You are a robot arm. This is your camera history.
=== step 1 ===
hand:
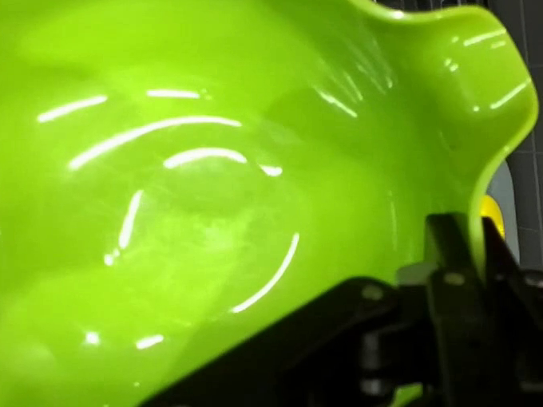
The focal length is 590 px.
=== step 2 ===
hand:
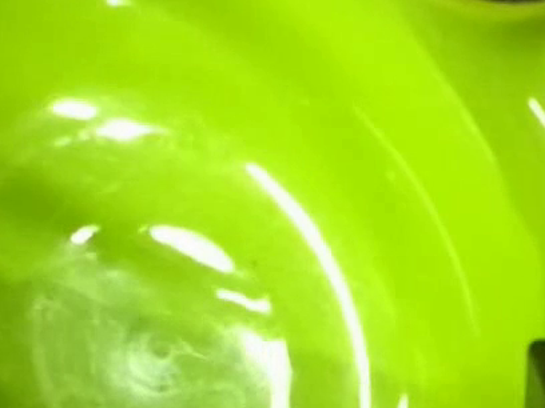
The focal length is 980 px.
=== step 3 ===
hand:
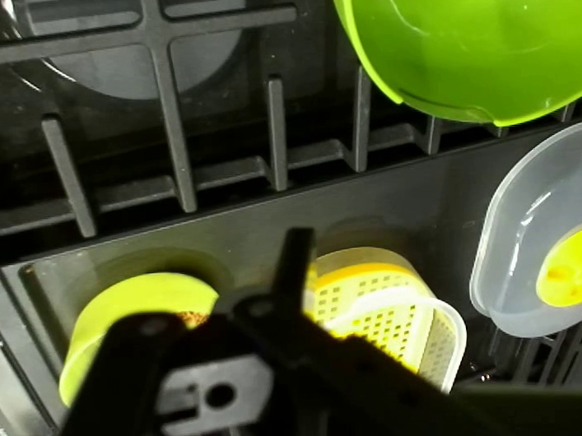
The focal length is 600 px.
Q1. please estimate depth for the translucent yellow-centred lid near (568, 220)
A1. 0.468 metres

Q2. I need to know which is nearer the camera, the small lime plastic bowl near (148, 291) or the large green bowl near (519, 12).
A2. The large green bowl

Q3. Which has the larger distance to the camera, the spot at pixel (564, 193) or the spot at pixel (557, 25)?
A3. The spot at pixel (564, 193)

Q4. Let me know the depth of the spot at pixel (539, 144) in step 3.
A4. 0.460 metres

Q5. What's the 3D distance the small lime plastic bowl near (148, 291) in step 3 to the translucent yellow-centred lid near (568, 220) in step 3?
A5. 0.325 metres

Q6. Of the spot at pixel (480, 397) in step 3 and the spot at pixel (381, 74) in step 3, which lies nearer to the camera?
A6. The spot at pixel (480, 397) in step 3

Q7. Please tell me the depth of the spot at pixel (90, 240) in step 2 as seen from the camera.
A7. 0.211 metres

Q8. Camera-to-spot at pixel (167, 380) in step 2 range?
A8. 0.212 metres

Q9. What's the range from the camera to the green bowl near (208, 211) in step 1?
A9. 0.238 metres

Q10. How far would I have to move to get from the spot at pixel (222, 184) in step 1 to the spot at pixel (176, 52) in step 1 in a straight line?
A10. 0.054 metres

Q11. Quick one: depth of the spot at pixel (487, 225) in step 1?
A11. 0.153 metres

